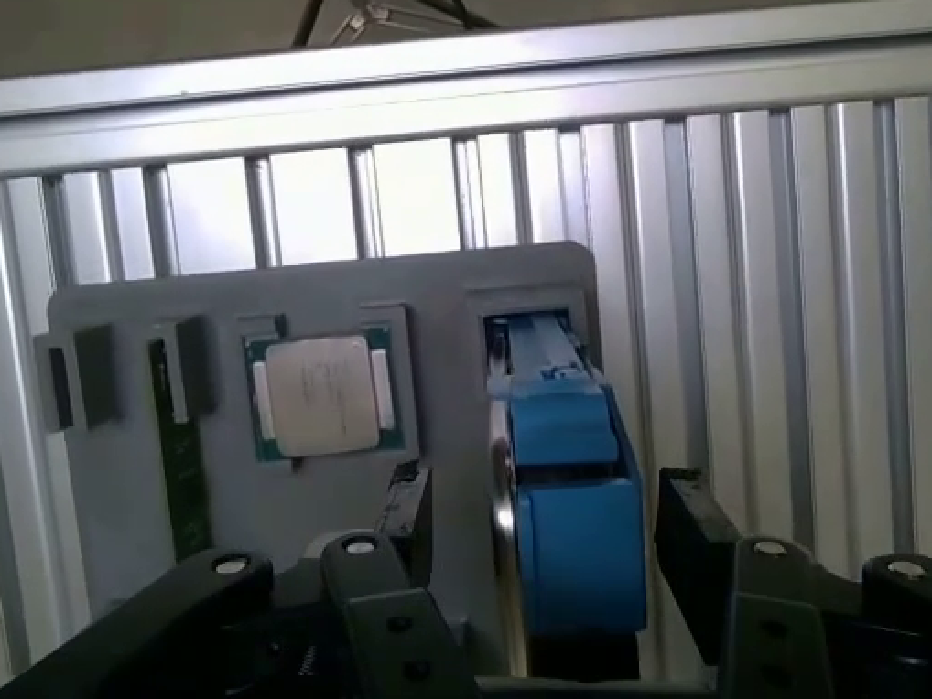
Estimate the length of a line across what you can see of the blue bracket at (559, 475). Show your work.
True span ≈ 2.1 cm
Edges: (518, 482), (634, 464)
Apparent span = √((634 − 518)² + (482 − 464)²) = 117 px
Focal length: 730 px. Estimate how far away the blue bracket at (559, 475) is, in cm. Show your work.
Distance = focal length × true span ÷ apparent span = 730 × 2.1 ÷ 117 = 13.1 cm
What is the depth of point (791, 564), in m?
0.111
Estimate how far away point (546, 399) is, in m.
0.130
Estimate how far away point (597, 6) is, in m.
1.026
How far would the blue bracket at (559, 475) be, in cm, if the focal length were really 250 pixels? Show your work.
Distance = focal length × true span ÷ apparent span = 250 × 2.1 ÷ 117 = 4.5 cm
